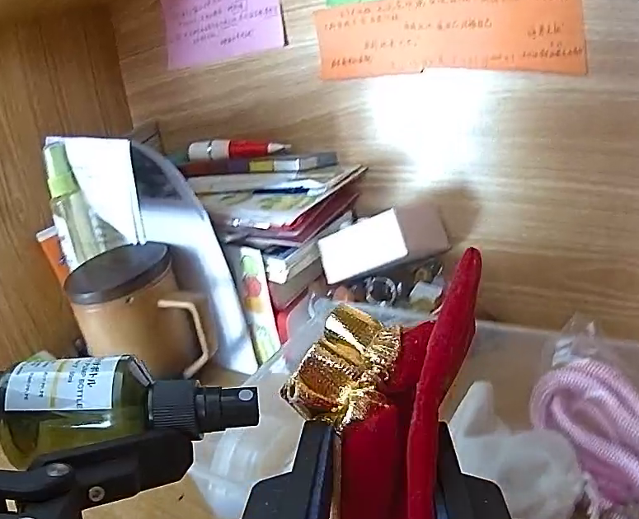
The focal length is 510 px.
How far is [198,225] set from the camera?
1.184 ft

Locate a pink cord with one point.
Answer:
(617, 450)

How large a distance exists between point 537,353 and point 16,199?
47.3 cm

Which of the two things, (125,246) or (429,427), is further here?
(125,246)

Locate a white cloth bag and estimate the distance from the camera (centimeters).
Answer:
(509, 466), 20.0 centimeters

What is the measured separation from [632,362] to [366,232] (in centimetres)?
19.6

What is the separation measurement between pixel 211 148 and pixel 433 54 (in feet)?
0.662

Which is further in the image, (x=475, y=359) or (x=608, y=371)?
(x=475, y=359)

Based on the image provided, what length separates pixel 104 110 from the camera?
51.5 centimetres

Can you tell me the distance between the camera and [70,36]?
0.461 m

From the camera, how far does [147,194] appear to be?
1.248ft

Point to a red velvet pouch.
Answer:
(403, 475)

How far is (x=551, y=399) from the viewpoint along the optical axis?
247 millimetres

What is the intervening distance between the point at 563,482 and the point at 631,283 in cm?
19.7

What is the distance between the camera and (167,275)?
1.234 ft

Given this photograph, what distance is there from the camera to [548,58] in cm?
30.1

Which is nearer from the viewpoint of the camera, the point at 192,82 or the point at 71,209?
the point at 71,209

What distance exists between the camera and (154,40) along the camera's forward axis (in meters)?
0.483

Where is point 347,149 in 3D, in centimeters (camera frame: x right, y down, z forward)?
(2.2, -9.2, 42.0)

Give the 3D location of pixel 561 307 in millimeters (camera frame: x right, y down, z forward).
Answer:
(187, 35, 364)
